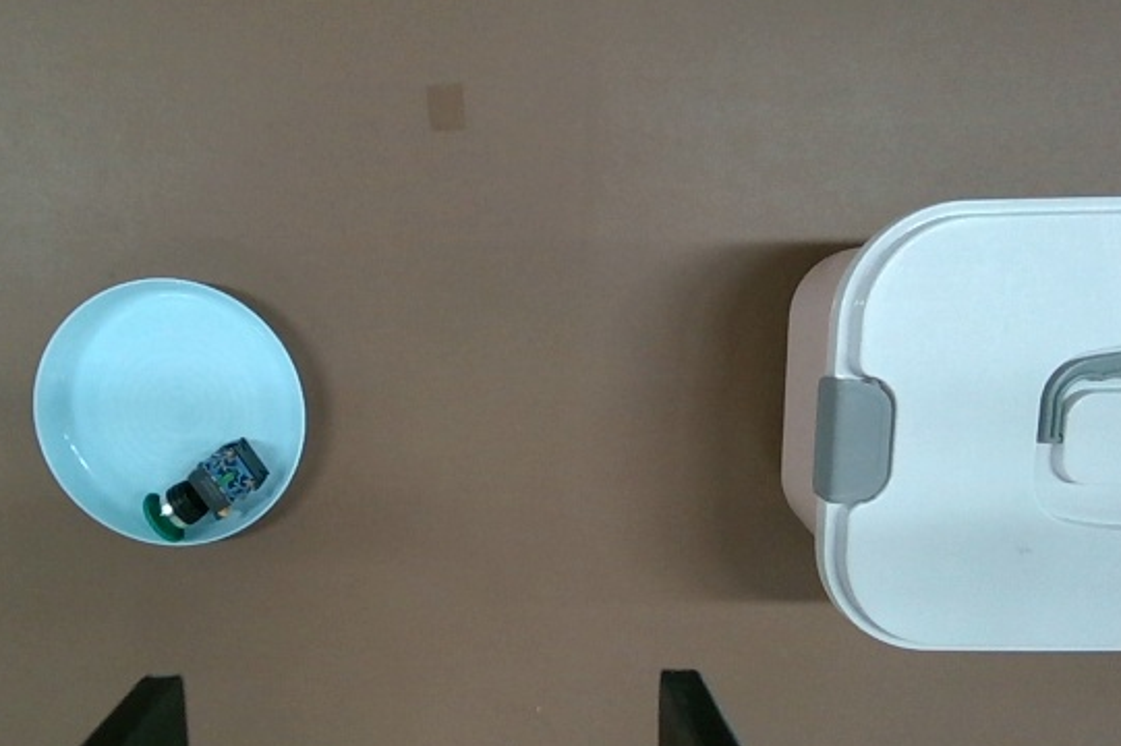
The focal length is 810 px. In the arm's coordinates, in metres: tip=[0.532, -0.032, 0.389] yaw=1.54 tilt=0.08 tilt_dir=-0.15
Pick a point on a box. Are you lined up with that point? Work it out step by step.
Box: pixel (991, 417)
Where the gripper would land: (469, 375)
Error right in the image ~ 0.268 m
Error up in the image ~ -0.003 m
Image right, in the arm's axes = (cos(yaw), sin(yaw)) = (cos(1.54), sin(1.54)) = (0.031, 1.000)
Image up, in the arm's axes = (-sin(yaw), cos(yaw)) = (-1.000, 0.031)
Move = error right * image right + error up * image up = 0.268 * (0.031, 1.000) + (-0.003) * (-1.000, 0.031) = (0.011, 0.268) m
Goal = tip + move = (0.532, -0.032) + (0.011, 0.268) = (0.543, 0.236) m
Distance to move = sqrt(0.011**2 + 0.268**2) = 0.268 m
Lined up (within 0.02 m)? 0.268 >= 0.02, so no
